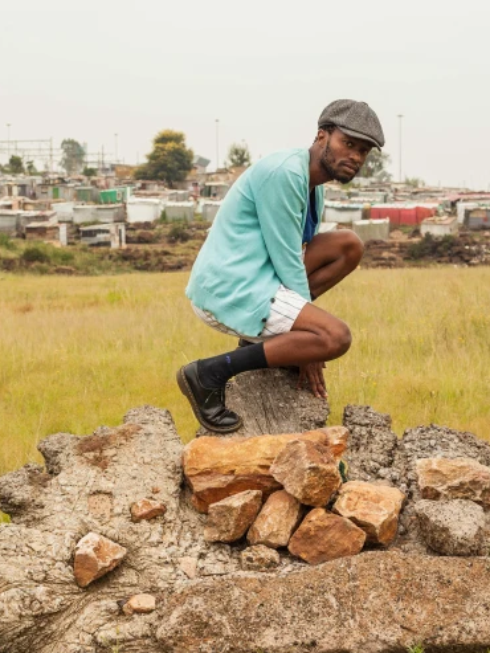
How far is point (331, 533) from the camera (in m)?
3.381
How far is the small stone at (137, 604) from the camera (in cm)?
317.6
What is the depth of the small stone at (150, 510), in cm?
359.6
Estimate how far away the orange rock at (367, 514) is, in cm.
346.3
